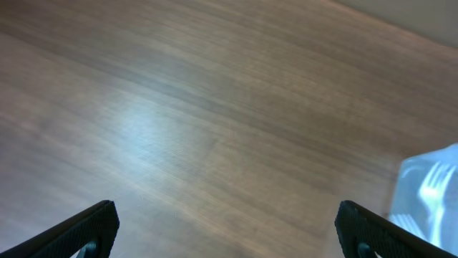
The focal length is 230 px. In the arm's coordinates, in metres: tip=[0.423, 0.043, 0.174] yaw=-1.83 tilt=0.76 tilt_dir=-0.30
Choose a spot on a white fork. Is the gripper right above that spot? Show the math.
White fork: at (433, 187)
Spot straight below the gripper: (222, 206)
Offset right in the picture ≈ 0.262 m
Offset up in the picture ≈ 0.023 m
Picture right, in the arm's axes = (cos(yaw), sin(yaw)) = (cos(-1.83), sin(-1.83)) = (-0.256, -0.967)
Picture up, in the arm's axes = (-sin(yaw), cos(yaw)) = (0.967, -0.256)
Move = offset right × picture right + offset up × picture up = 0.262 × (-0.256, -0.967) + 0.023 × (0.967, -0.256) = (-0.045, -0.259) m
Goal = tip + move = (0.423, 0.043) + (-0.045, -0.259) = (0.378, -0.216) m
Length of the move = √((-0.045)² + (-0.259)²) = 0.263 m
Lined up (within 0.02 m)? 0.263 ≥ 0.02, so no
